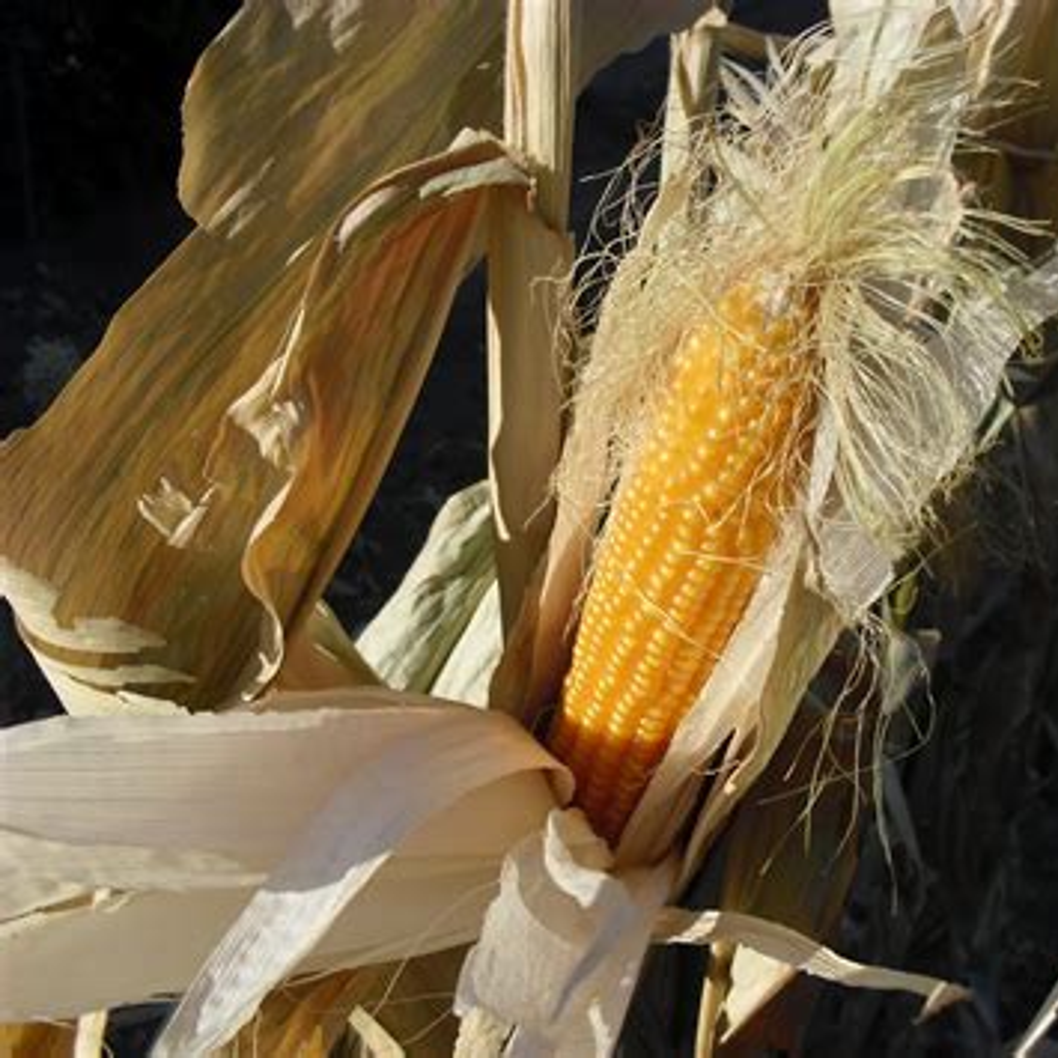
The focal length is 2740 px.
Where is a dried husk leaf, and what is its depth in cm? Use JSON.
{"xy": [436, 597], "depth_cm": 98.7}
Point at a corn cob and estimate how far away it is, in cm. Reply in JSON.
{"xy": [686, 540], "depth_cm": 78.4}
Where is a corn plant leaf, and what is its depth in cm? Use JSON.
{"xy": [800, 955], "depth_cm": 84.7}
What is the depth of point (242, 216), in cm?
84.2
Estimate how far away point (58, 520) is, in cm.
82.7
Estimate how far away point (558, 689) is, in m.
0.862
